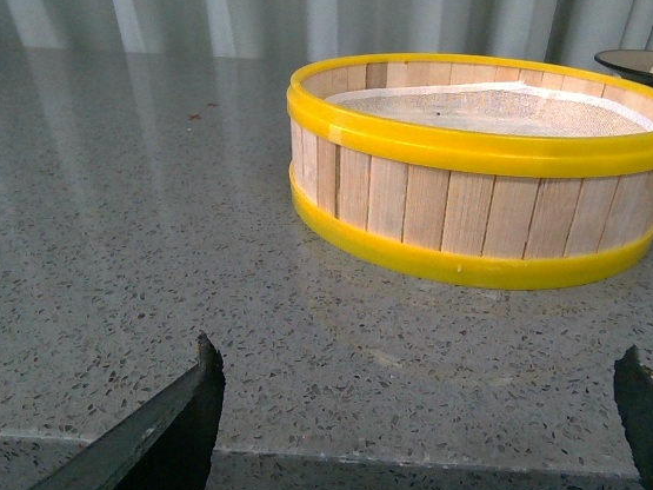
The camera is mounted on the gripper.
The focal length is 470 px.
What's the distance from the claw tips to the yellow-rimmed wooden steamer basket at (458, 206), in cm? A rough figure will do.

11

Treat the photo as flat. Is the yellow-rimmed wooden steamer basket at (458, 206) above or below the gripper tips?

above

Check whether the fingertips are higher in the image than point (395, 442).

yes

